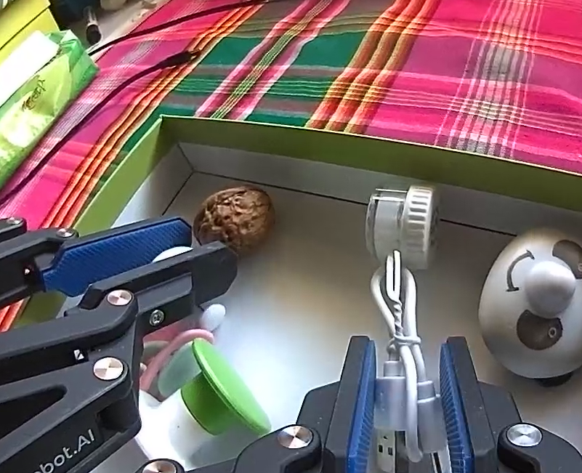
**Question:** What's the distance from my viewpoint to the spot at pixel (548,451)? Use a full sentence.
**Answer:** The picture puts the spot at pixel (548,451) at a depth of 6.4 cm.

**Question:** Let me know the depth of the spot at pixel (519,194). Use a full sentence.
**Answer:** The spot at pixel (519,194) is at a depth of 12.1 cm.

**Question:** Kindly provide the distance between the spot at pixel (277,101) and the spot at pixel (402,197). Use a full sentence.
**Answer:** The direct distance between the spot at pixel (277,101) and the spot at pixel (402,197) works out to 11.8 cm.

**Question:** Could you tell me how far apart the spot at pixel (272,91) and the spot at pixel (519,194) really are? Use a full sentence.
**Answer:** A string stretched from the spot at pixel (272,91) to the spot at pixel (519,194) would measure 15.1 cm.

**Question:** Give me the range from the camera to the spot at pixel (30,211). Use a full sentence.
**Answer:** The distance between the camera and the spot at pixel (30,211) comes out to 25.2 cm.

